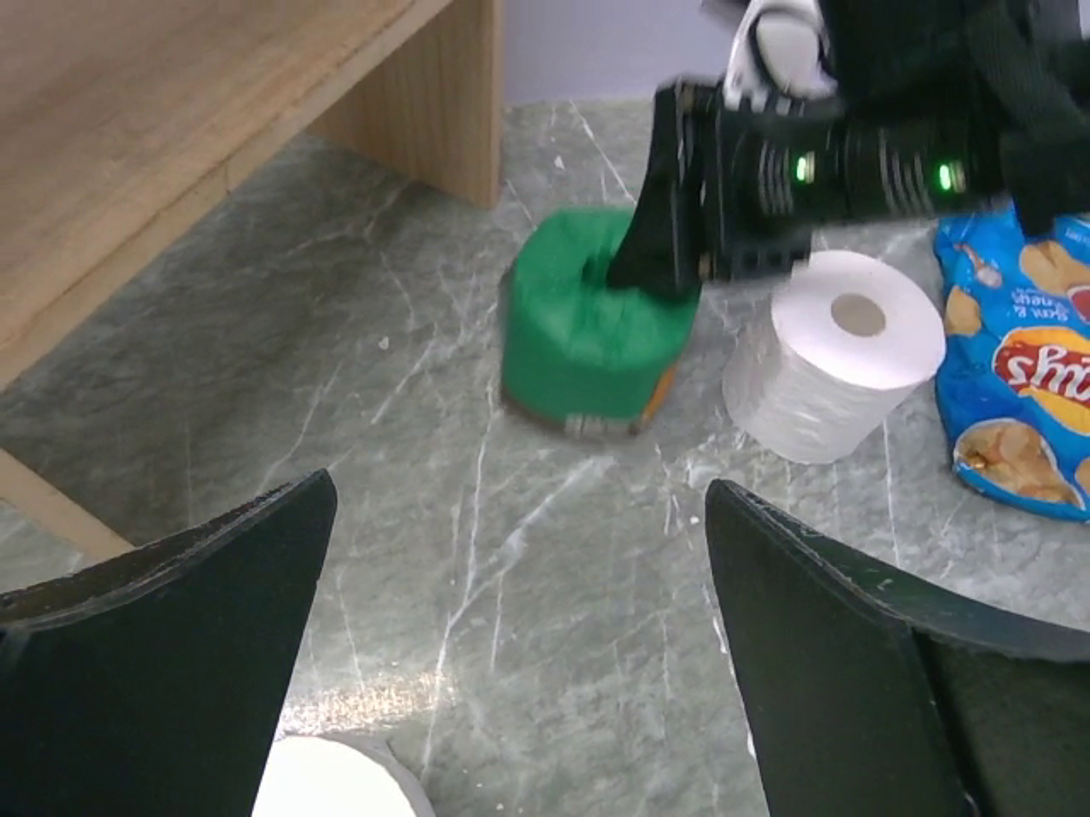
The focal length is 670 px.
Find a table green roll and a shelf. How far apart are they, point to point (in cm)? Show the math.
Table green roll: at (586, 332), depth ~ 36.4 cm
Shelf: at (188, 119), depth ~ 29.3 cm
Difference across the image ~ 20.1 cm
Depth difference = 36.4 - 29.3 = 7.1 cm
Total distance = sqrt(difference across the image**2 + depth difference**2) = sqrt(20.1**2 + 7.1**2) = 21.3 cm
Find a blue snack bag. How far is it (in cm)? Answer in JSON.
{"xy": [1022, 383], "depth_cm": 49.6}
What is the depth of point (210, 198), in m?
0.28
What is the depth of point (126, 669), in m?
0.08
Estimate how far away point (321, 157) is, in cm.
59.6
